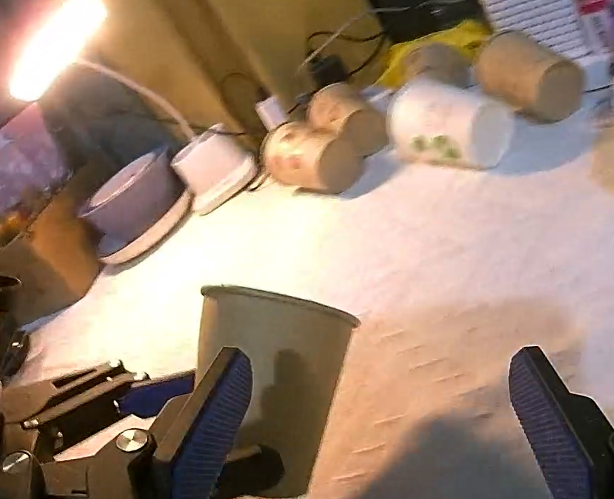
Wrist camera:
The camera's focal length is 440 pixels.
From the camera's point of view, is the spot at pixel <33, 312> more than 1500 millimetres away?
no
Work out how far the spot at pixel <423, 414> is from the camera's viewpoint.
approximately 19.7 centimetres
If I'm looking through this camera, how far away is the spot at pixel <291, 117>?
approximately 55.2 centimetres
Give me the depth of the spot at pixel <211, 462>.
approximately 9.0 centimetres
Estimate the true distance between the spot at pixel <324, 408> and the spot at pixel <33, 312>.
approximately 65.6 centimetres
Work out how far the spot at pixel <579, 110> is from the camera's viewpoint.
approximately 30.4 centimetres
